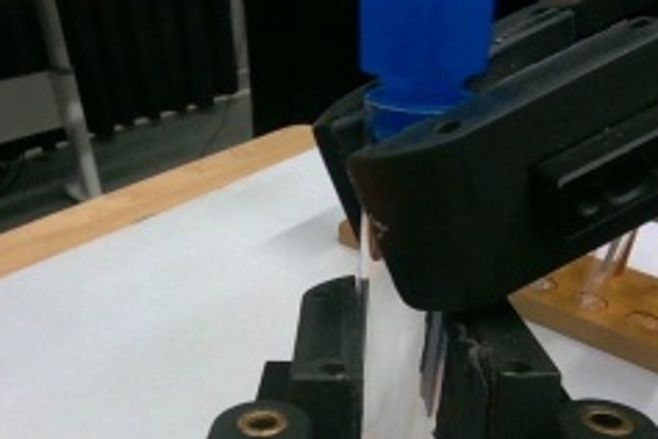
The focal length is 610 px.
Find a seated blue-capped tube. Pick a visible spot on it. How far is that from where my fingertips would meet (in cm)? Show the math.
Where the fingertips would meet: at (393, 349), depth: about 11.4 cm
Seated blue-capped tube: at (426, 12), depth: about 5.6 cm
Forward = object depth - fingertip depth = 5.6 - 11.4 = -5.8 cm
Right of the fingertips: about -0.2 cm
Down from the fingertips: about -3.5 cm
Straight-line distance = sqrt(forward^2 + right^2 + down^2) = sqrt((-5.8)^2 + (-0.2)^2 + (-3.5)^2) = 6.8 cm
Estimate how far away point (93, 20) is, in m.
2.021
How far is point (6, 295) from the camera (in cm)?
35.5
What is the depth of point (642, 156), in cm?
7.3
